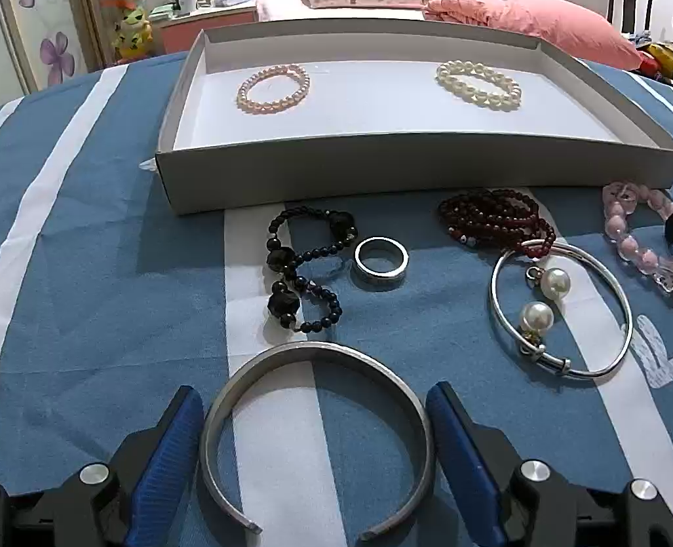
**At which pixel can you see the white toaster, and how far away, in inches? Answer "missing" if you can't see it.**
missing

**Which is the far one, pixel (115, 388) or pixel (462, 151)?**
pixel (462, 151)

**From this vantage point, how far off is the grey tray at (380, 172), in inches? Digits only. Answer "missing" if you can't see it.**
6.8

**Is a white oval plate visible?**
no

